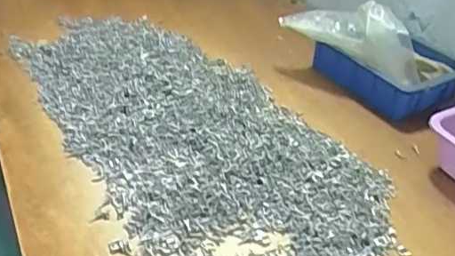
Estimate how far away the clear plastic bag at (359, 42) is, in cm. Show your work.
Endpoints: (287, 15), (420, 82)
Real size: about 26.6 cm
Apparent size = sqrt((420 - 287)^2 + (82 - 15)^2) = 149 px
Focal length: about 500 px
Distance = focal length * real size / apparent size = 500 * 26.6 / 149 = 89.3 cm
